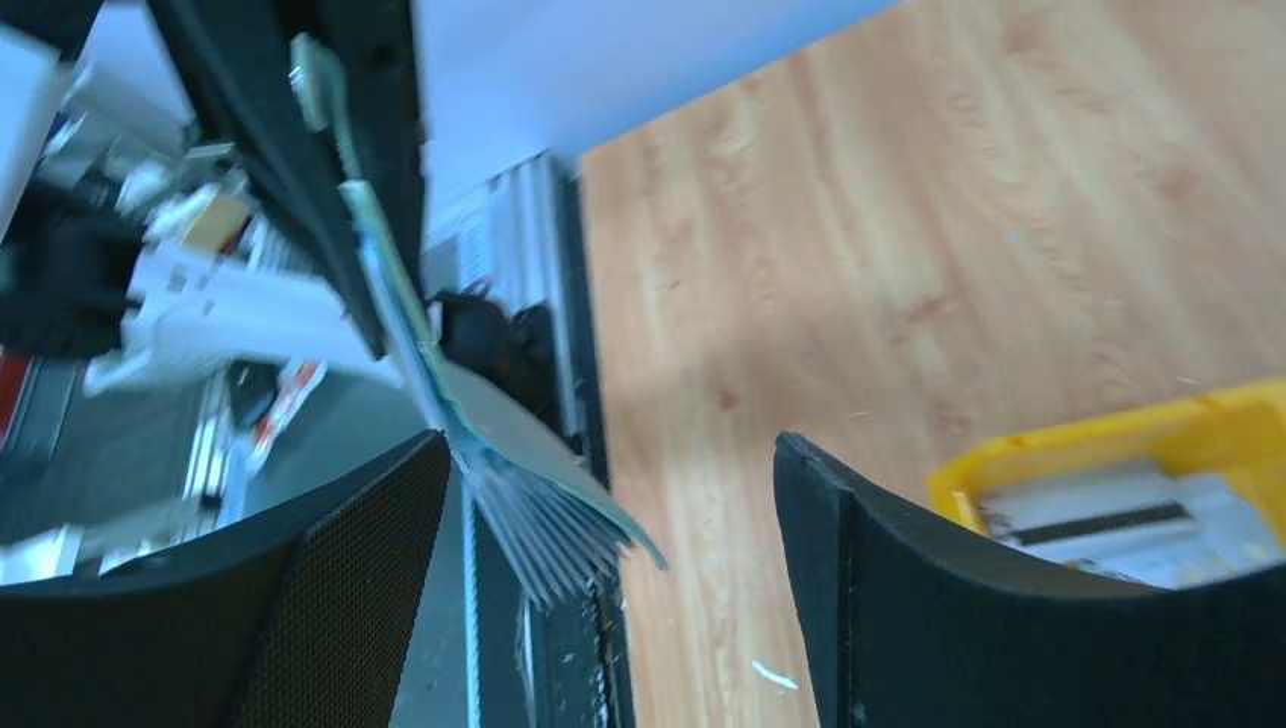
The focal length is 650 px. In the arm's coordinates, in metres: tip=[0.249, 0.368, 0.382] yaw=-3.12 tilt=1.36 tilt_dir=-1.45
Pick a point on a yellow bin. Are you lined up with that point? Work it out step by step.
Yellow bin: at (1212, 433)
Where the gripper would land if it went straight down: (845, 609)
Error right in the picture ≈ 0.214 m
Error up in the picture ≈ 0.074 m
Picture right, in the arm's axes = (cos(yaw), sin(yaw)) = (cos(-3.12), sin(-3.12)) = (-1.000, -0.022)
Picture up, in the arm's axes = (-sin(yaw), cos(yaw)) = (0.022, -1.000)
Move = error right · picture right + error up · picture up = 0.214 · (-1.000, -0.022) + 0.074 · (0.022, -1.000) = (-0.212, -0.079) m
Target = tip + move = (0.249, 0.368) + (-0.212, -0.079) = (0.037, 0.289) m
Distance to move = √((-0.212)² + (-0.079)²) = 0.226 m
Lined up (within 0.02 m)? 0.226 ≥ 0.02, so no
